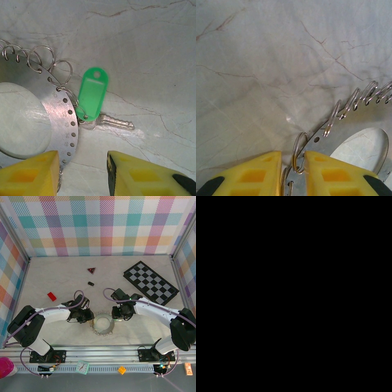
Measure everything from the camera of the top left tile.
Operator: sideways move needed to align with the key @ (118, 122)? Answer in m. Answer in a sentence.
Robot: For the fingers to line up with the key @ (118, 122), the hand should shift 0.033 m right.
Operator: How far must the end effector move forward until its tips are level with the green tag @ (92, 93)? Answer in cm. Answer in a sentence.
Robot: The approach depth from the fingertips to the green tag @ (92, 93) is about 5.9 cm.
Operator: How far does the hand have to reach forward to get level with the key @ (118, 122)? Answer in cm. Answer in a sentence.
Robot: The remaining forward travel before the fingers are even with the key @ (118, 122) is 5.3 cm.
